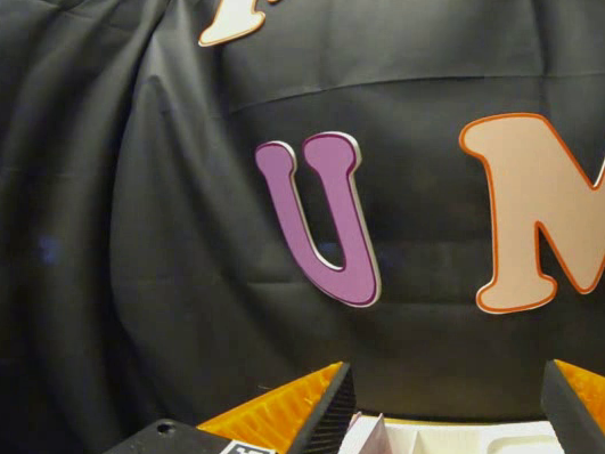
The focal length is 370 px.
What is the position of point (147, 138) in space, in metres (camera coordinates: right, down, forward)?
(-0.355, -0.199, 0.730)

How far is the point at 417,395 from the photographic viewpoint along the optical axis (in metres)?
0.557

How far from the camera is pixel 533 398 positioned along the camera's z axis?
45.2 centimetres

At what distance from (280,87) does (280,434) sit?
0.599 metres

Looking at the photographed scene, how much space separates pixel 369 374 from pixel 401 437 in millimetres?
217

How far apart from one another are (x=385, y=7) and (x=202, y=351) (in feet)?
2.572

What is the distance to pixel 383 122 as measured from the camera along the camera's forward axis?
1.630 ft

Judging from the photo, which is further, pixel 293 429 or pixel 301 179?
pixel 301 179

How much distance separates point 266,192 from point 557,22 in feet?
1.853

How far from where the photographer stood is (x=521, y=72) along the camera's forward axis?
0.388m

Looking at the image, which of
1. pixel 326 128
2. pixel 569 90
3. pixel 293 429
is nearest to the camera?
pixel 293 429

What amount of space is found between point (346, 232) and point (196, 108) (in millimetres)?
429

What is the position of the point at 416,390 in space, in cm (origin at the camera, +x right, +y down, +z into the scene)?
(17.0, 32.5, 55.5)

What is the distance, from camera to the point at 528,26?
37.3 centimetres

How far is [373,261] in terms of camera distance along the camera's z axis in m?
0.482

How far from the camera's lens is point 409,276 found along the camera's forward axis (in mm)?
514

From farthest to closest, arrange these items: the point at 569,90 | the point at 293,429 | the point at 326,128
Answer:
the point at 326,128 > the point at 569,90 > the point at 293,429

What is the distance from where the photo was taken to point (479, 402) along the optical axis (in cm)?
50.0

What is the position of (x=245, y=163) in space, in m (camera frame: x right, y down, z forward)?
(-0.108, -0.124, 0.652)

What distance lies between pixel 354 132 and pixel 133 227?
49.7 centimetres

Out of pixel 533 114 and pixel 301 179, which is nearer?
pixel 533 114

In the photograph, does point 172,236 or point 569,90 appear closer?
point 569,90

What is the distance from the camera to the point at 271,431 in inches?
4.01
